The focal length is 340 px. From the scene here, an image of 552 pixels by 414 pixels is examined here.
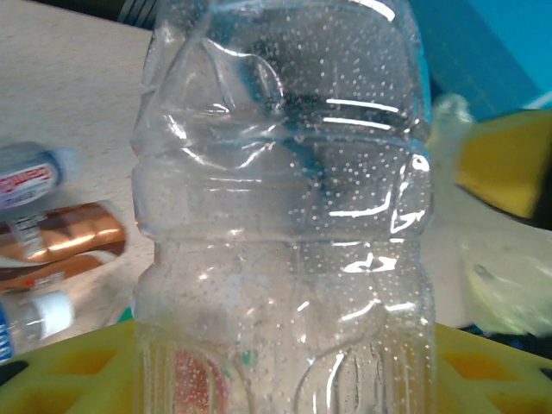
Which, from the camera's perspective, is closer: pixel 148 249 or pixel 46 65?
pixel 148 249

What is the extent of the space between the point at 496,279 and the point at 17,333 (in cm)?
40.4

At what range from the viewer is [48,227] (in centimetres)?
24.7

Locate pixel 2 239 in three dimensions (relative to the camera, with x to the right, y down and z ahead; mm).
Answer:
(-189, 23, 229)

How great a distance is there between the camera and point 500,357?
6.8cm

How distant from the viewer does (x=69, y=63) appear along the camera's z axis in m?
0.43

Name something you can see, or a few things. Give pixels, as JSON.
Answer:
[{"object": "clear bottle", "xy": [285, 224]}]

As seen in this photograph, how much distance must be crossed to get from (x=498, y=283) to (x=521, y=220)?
0.19m

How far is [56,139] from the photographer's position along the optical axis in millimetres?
359

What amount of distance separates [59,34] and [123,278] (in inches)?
13.76

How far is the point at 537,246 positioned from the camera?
306mm

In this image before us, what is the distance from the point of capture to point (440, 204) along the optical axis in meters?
0.36

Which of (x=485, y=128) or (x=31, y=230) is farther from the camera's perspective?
(x=31, y=230)

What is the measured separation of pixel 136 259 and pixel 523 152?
33.5 centimetres

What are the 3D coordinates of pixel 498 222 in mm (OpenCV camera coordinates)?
(214, 16, 319)

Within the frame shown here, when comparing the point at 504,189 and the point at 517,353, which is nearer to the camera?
the point at 517,353

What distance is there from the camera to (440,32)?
59.4 cm

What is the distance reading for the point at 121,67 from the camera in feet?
1.62
